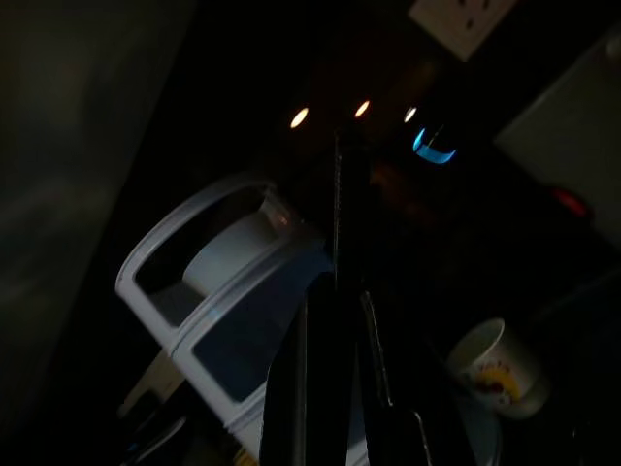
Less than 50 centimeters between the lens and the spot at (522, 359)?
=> yes
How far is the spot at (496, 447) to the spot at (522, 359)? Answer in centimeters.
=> roughly 8.9 centimeters
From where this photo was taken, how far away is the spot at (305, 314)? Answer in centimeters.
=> roughly 8.6 centimeters
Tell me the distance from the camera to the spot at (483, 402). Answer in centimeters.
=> roughly 40.3 centimeters
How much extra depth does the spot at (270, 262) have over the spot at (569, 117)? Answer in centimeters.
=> roughly 13.4 centimeters
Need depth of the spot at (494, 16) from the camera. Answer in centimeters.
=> roughly 37.9 centimeters
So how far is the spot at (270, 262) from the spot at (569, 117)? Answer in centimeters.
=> roughly 28.6 centimeters
